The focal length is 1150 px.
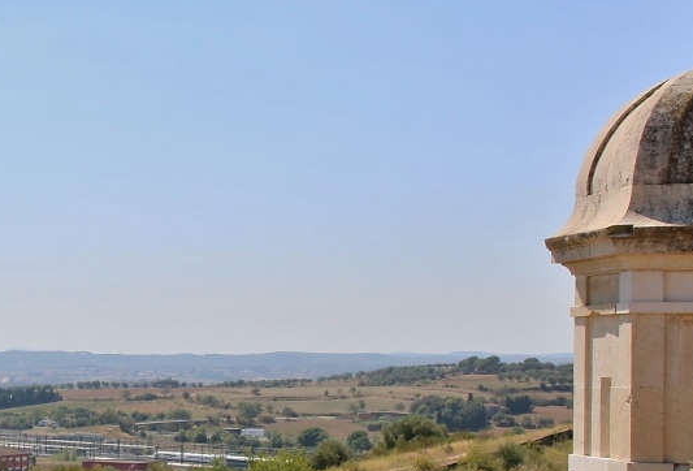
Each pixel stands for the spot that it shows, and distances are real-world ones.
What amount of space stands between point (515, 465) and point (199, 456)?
44714 millimetres

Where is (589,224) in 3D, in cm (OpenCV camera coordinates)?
(182, -6, 912)

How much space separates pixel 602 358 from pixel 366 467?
22801 millimetres

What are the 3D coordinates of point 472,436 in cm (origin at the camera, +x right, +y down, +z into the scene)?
(421, 679, 3911)

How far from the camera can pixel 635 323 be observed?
8.49 m

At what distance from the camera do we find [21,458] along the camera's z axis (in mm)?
50526

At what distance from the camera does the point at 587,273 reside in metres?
9.04

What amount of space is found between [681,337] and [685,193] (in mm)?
1052

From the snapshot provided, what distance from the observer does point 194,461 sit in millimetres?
61082

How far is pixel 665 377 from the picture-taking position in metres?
8.45

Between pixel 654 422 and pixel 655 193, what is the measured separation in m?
1.65

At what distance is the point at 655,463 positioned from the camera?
8433 mm

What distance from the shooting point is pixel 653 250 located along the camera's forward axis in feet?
27.7

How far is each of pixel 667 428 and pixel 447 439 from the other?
1206 inches

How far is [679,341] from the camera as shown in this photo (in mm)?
8452

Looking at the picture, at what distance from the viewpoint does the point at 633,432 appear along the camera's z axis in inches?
334

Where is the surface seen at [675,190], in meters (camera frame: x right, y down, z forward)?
(2.33, -0.30, 8.74)
